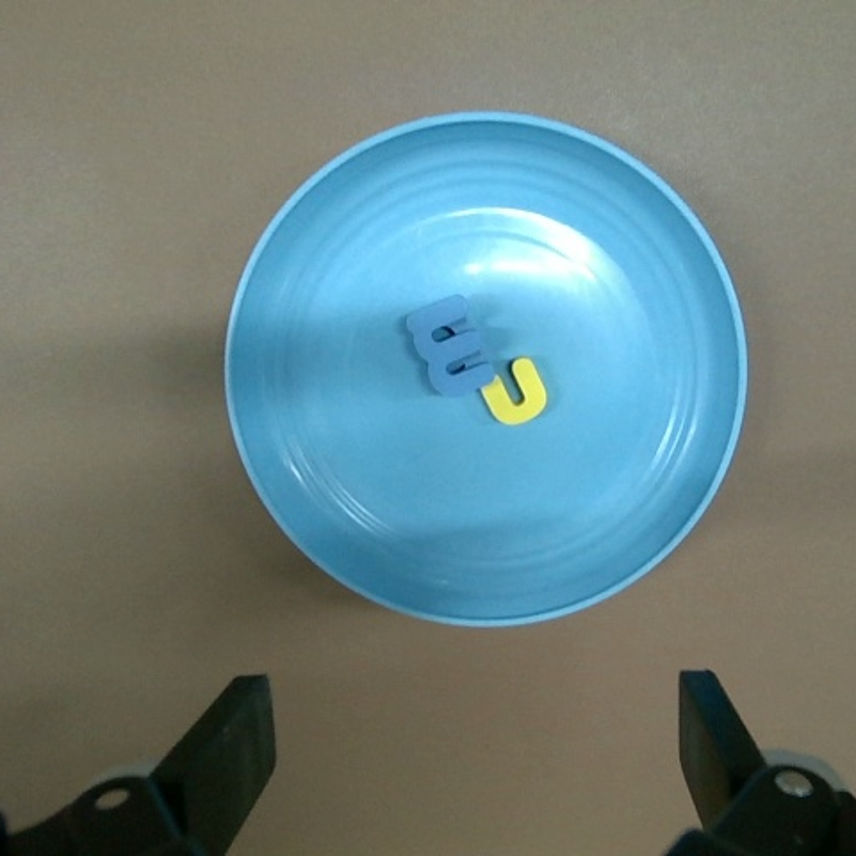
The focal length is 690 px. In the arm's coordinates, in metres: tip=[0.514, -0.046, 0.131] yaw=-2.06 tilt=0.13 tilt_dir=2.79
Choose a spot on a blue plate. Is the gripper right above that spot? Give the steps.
Blue plate: pixel (457, 516)
Going straight down, the gripper lands at: (487, 496)
Gap right in the picture ≈ -0.014 m
Gap up in the picture ≈ -0.008 m
Picture right, in the arm's axes = (cos(yaw), sin(yaw)) = (cos(-2.06), sin(-2.06)) = (-0.470, -0.883)
Picture up, in the arm's axes = (-sin(yaw), cos(yaw)) = (0.883, -0.470)
Move = gap right × picture right + gap up × picture up = -0.014 × (-0.470, -0.883) + (-0.008) × (0.883, -0.470) = (0.000, 0.016) m
Goal = tip + move = (0.514, -0.046) + (0.000, 0.016) = (0.514, -0.030) m
Distance to move = √(0.000² + 0.016²) = 0.016 m
Lined up (within 0.02 m)? 0.016 < 0.02, so yes
